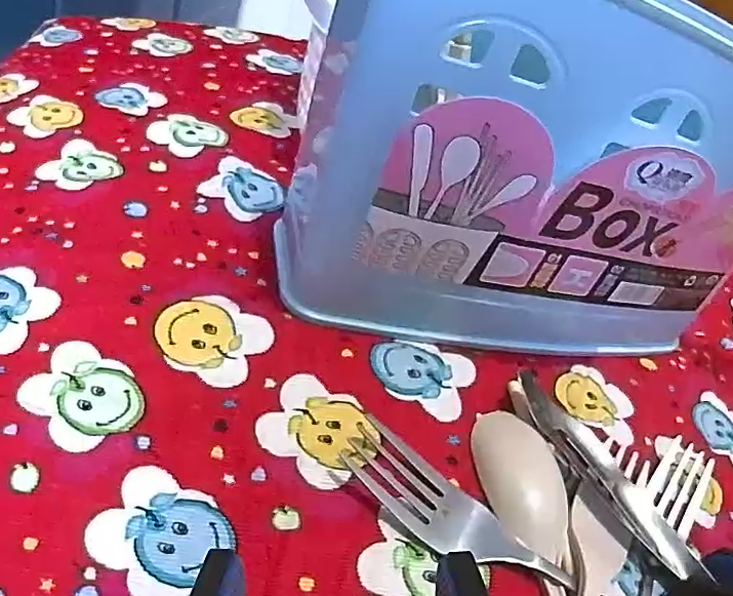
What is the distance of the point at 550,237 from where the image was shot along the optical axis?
0.206 metres

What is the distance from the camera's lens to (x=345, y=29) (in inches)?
6.85

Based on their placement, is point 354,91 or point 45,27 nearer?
point 354,91

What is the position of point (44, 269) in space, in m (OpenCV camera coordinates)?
(-0.116, -0.014, 0.208)

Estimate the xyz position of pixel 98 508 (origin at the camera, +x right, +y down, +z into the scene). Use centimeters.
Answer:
(-7.1, 5.4, 15.1)

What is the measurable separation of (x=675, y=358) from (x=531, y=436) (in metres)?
0.118

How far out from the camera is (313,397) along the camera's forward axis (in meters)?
0.198

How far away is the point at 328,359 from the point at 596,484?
101 millimetres

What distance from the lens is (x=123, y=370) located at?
0.186 m

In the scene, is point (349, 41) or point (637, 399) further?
point (637, 399)

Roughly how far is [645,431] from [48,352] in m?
0.221

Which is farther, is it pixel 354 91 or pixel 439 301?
pixel 439 301

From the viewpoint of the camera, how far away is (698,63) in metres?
0.162

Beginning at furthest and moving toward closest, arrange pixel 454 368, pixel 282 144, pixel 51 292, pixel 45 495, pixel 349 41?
pixel 282 144 → pixel 454 368 → pixel 51 292 → pixel 349 41 → pixel 45 495

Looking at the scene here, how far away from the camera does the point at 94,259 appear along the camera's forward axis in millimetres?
217

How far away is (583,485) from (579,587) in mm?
39

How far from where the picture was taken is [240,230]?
25.0 centimetres

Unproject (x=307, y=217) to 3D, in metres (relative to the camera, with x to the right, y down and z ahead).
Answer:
(-0.019, -0.027, 0.208)

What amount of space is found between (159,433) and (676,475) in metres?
0.184

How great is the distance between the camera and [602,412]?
0.752 ft

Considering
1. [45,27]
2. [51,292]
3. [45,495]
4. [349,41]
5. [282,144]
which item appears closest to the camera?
[45,495]

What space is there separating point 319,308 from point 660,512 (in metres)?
0.144

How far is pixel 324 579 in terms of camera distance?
15.4 cm
